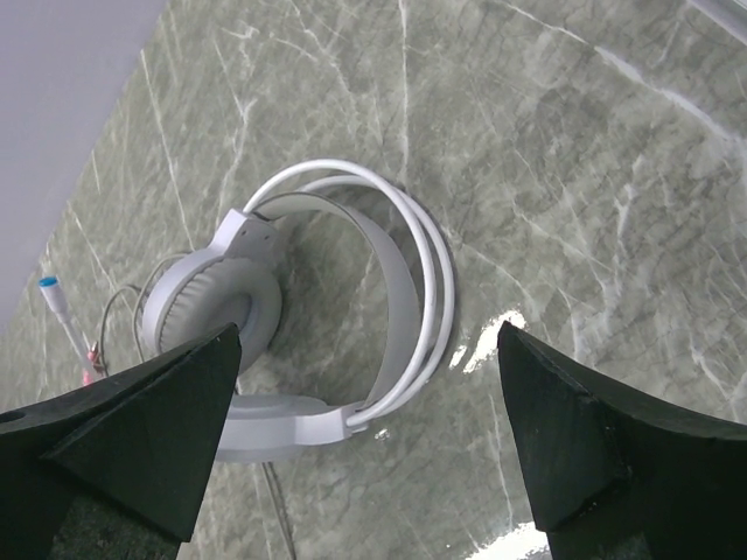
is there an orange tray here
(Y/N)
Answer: N.
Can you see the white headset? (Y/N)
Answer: Y.
